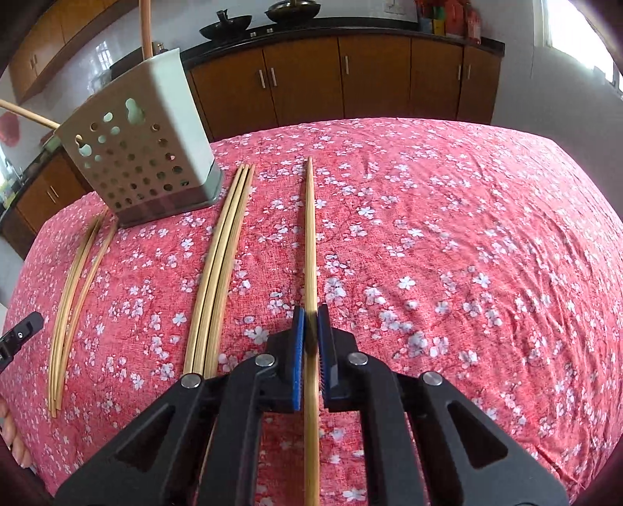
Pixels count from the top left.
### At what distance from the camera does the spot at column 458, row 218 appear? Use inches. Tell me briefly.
Maybe 6.4 inches.

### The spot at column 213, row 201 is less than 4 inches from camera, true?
no

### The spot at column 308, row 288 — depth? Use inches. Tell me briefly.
Roughly 5.4 inches.

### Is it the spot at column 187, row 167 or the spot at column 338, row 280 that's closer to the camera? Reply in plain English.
The spot at column 338, row 280, by the look of it.

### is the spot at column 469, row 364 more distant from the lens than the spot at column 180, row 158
no

